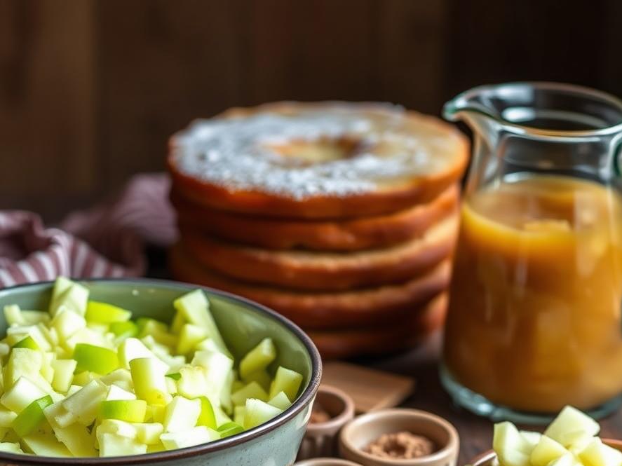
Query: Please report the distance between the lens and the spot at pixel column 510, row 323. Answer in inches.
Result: 42.4 in
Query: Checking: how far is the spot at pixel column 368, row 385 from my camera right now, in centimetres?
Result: 114.6 cm
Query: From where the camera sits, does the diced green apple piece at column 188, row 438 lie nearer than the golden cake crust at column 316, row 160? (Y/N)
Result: Y
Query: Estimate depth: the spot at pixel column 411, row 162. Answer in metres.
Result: 1.203 m
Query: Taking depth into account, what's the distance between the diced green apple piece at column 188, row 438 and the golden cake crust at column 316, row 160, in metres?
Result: 0.416 m
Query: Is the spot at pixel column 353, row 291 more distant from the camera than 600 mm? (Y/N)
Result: Y
